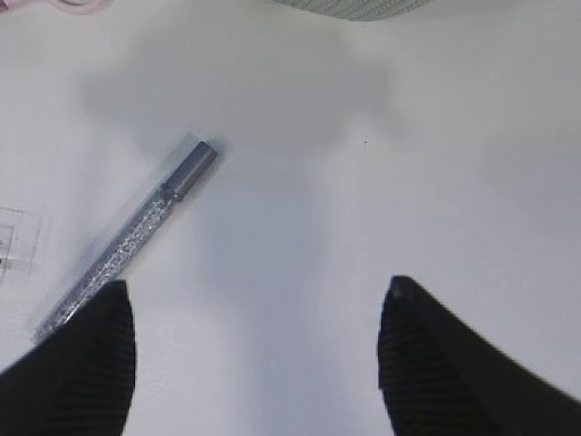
- State the lateral offset of the silver glue near (134,239) with respect to the gripper tips. Answer in m. Reply in plain English.
- Something like 0.058m left.
- Advance the TCP 0.3m along its approach direction: would it remain short of the silver glue near (134,239)?
- no
